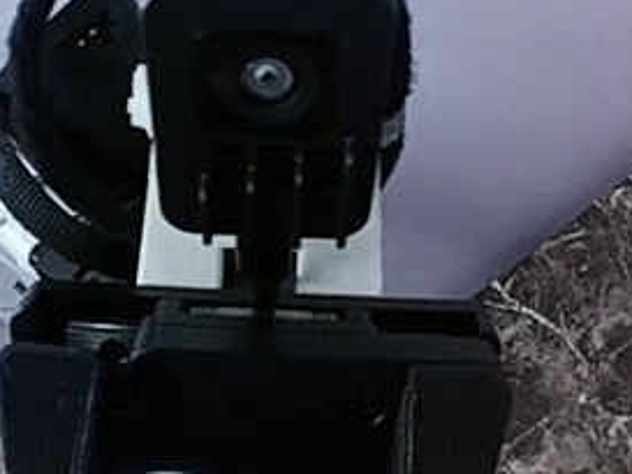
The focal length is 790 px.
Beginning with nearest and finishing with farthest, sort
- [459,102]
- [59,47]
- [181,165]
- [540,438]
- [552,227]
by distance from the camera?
[181,165]
[59,47]
[540,438]
[459,102]
[552,227]

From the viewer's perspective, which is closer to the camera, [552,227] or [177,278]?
[177,278]

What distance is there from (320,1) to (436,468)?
0.252 ft

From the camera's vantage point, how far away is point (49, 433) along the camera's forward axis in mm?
127

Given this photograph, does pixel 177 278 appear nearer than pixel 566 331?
Yes

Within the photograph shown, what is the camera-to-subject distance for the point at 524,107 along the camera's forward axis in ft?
2.31

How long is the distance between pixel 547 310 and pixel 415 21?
0.27m

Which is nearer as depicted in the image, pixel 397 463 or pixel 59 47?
pixel 397 463

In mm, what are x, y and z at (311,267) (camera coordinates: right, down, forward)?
(-1, 6, 169)

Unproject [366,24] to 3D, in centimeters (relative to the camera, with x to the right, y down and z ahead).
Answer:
(0.7, -2.9, 10.7)

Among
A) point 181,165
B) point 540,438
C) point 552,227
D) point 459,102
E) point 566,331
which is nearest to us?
point 181,165

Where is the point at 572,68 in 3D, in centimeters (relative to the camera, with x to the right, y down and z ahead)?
(24.0, -14.9, 69.8)

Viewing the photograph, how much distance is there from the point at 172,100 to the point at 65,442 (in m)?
0.06

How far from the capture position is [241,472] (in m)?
0.15

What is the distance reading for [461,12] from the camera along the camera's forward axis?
2.165ft

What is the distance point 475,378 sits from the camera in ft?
0.46

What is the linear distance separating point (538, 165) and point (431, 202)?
4.30 inches

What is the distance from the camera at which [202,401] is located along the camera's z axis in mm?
148

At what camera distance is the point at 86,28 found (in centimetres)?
19.7

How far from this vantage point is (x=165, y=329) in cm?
15.0

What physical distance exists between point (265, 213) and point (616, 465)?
0.46m

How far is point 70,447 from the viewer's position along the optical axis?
4.96 inches

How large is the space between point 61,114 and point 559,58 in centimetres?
58.9
